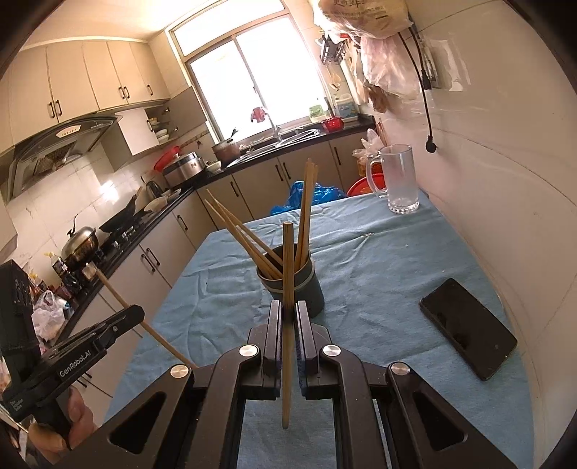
Is point (148, 399) less than 0.03 meters away from where the picture was taken? Return a boolean.
Answer: False
Is point (220, 120) less than 0.8 meters away from where the picture was taken? Return a boolean.
Answer: False
Is point (123, 319) less than 0.11 meters away from where the picture was taken? Return a boolean.
Answer: False
Is point (131, 332) less than 2.2 meters away from where the picture was taken? Return a boolean.
Answer: True
